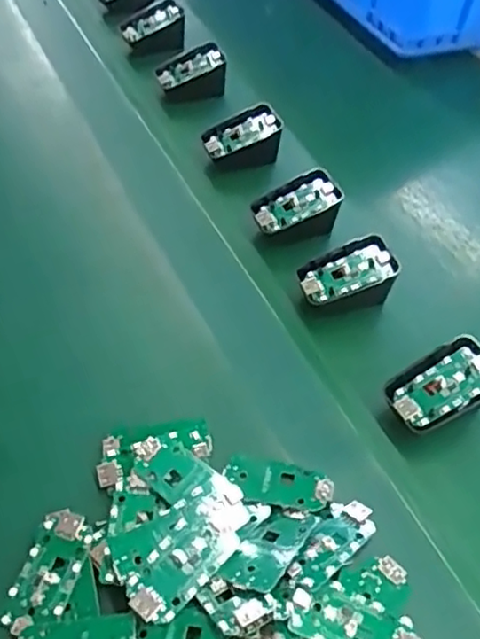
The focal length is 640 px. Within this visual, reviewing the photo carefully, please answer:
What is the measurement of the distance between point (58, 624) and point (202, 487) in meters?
0.10

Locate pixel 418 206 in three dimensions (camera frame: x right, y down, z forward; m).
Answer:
(0.158, -0.098, 0.575)

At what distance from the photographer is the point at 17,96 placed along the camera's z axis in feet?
2.18

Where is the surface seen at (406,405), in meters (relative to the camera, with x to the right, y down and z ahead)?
(0.105, 0.055, 0.401)

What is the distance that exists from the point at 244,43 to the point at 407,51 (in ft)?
1.04

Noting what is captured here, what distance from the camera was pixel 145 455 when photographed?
36.3 cm

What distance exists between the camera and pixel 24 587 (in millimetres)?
331

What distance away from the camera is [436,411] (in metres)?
0.40

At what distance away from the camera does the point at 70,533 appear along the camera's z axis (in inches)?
13.53

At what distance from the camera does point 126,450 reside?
0.38 m

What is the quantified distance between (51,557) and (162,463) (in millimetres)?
77

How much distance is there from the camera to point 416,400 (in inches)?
16.06

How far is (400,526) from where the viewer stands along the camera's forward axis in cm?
40.6

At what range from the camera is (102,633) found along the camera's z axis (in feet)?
1.01

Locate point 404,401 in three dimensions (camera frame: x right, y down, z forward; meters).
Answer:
(0.103, 0.053, 0.403)

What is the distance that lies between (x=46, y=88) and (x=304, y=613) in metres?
0.55

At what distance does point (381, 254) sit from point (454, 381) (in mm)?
111
